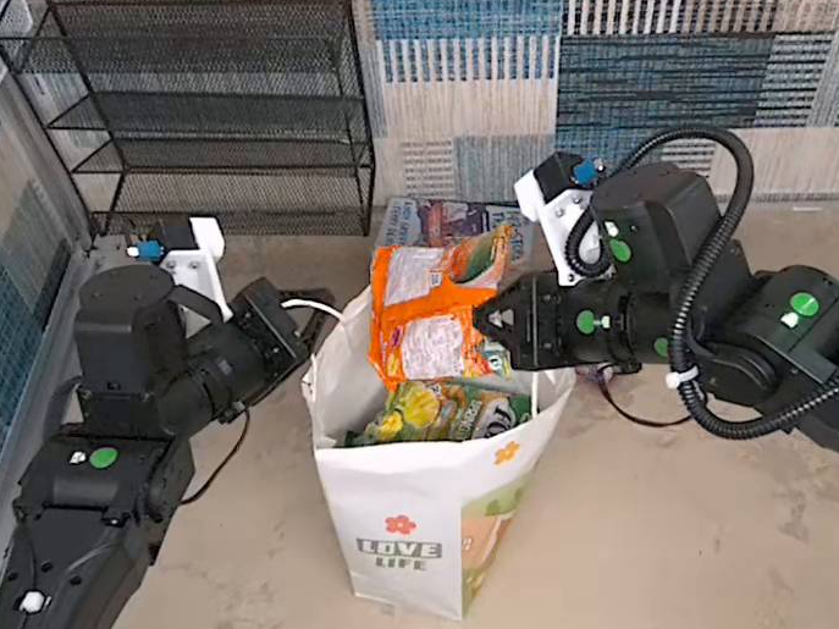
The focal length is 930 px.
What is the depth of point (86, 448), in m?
0.551
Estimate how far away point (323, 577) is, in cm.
89.3
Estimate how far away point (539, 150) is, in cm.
120.8
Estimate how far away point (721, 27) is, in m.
1.088
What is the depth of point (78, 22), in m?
1.042
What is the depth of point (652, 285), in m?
0.550
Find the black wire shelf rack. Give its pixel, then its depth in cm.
(141, 59), 107.2 cm
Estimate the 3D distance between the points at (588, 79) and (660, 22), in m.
0.110
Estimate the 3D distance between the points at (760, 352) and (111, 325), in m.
0.372
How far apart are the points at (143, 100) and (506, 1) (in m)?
0.457
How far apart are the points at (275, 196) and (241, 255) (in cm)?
10.3
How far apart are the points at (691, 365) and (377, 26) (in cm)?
70.0
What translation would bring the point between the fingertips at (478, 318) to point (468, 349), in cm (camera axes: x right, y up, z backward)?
-0.8, -2.4, -0.1
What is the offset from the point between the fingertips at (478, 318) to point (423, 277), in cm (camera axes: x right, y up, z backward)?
-4.5, 3.2, -3.7
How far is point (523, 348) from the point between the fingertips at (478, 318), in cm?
10.4
